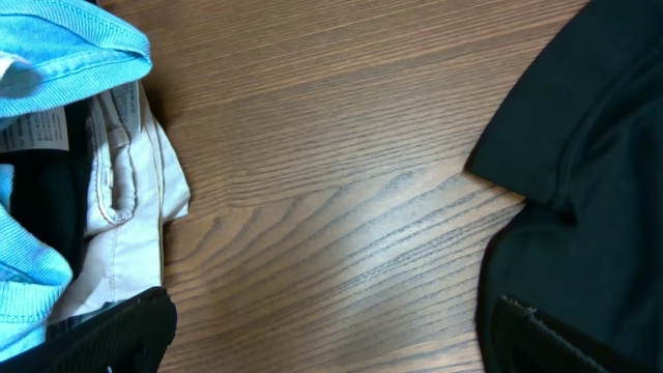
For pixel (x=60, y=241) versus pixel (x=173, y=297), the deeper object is pixel (x=173, y=297).
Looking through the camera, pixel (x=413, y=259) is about two hundred thirty-nine millimetres away.
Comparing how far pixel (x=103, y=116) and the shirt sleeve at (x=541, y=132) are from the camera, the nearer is pixel (x=103, y=116).
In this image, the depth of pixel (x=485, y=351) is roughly two hundred twenty-four millimetres.
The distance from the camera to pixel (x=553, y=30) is two hundred seventy-six millimetres.
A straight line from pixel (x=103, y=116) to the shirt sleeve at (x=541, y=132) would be three hundred ten millimetres long.
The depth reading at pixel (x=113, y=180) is two hundred twenty millimetres.
